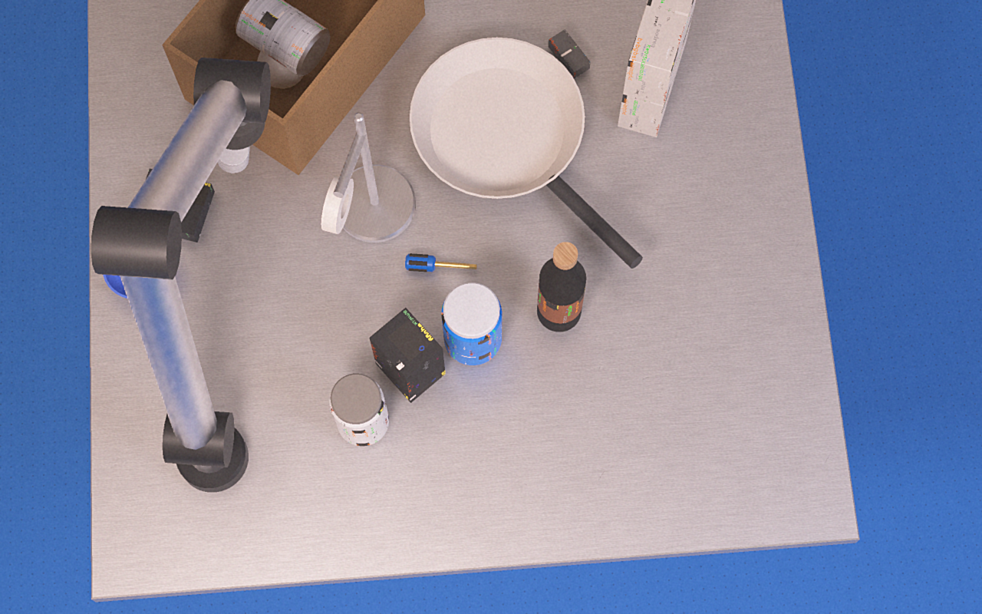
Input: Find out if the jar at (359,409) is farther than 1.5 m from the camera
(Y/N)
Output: Y.
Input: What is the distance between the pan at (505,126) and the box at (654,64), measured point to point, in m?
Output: 0.28 m.
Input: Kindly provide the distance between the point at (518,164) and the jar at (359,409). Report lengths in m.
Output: 0.45 m.
